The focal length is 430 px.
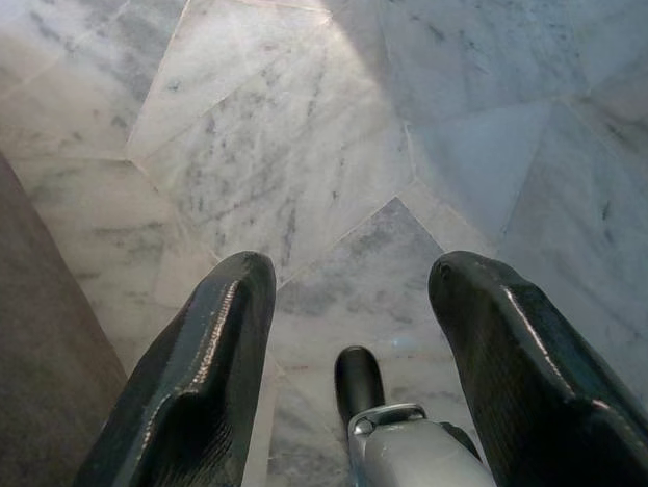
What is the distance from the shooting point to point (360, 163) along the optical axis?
69.6 centimetres

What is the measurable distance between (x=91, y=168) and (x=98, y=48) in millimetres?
219

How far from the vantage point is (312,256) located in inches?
26.70

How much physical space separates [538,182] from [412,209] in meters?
0.211

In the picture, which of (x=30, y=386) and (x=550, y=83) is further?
(x=550, y=83)

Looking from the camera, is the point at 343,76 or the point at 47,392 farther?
the point at 343,76

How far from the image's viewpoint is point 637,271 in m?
0.663

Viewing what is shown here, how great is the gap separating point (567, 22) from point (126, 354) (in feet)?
3.049

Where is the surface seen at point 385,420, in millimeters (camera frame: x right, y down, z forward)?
(65, 188, 447)

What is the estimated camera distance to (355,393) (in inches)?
24.00

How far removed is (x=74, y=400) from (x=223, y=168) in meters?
0.419

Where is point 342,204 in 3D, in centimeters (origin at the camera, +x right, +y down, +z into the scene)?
(3.1, -6.3, 68.8)

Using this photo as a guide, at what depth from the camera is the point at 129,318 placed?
2.224 feet

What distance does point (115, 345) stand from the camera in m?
0.673

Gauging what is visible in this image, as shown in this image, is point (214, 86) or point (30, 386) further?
point (214, 86)

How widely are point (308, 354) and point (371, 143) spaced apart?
35.7 cm

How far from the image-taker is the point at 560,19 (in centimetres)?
72.6

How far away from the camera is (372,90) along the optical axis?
71.2cm

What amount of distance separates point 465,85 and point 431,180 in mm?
177

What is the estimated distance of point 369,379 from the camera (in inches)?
24.60

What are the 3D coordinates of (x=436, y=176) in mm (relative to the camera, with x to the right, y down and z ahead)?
(184, -110, 689)
